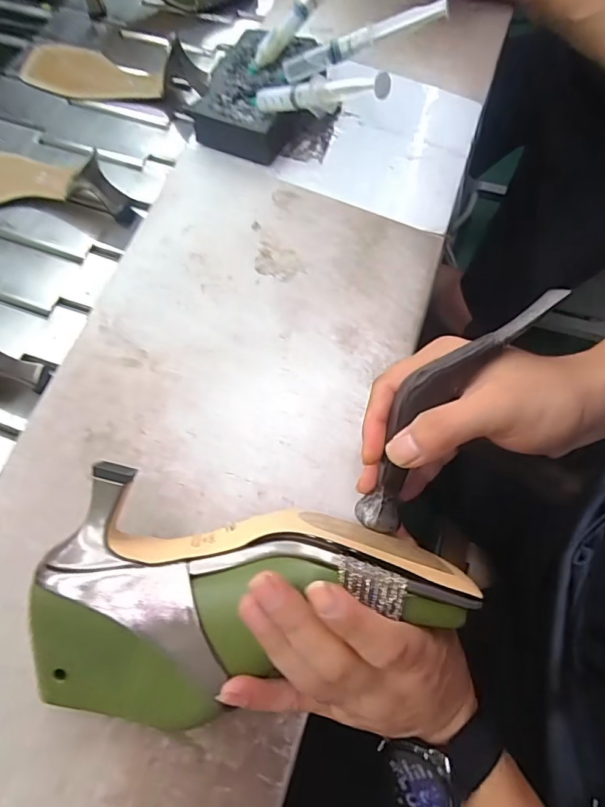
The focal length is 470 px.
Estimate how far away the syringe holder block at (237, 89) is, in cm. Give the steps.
Edge pixels: (262, 29), (263, 166)
Real size ≈ 12.6 cm
Size in pixels = √((263 - 262)² + (166 - 29)²) = 137 px
Distance = focal length · real size / size in pixels = 470 · 12.6 / 137 = 43.2 cm
